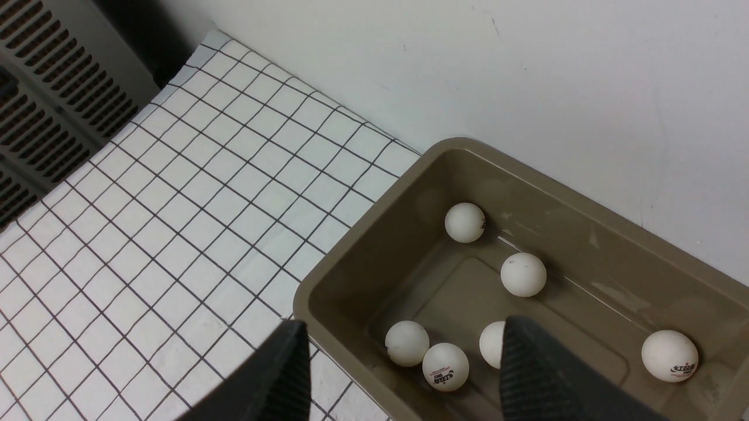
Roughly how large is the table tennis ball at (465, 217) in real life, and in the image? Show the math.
Actual size ≈ 4.0 cm
Endpoints: (465, 202), (465, 242)
Size in pixels = 242 - 202 = 40 px
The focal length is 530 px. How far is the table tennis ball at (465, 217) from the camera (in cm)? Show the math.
Depth = focal length · actual size / size in pixels = 530 · 4.0 / 40 = 53.0 cm
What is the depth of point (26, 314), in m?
0.61
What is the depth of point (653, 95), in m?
0.30
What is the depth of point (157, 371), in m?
0.54
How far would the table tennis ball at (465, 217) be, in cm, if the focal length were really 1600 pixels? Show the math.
Depth = focal length · actual size / size in pixels = 1600 · 4.0 / 40 = 160.0 cm
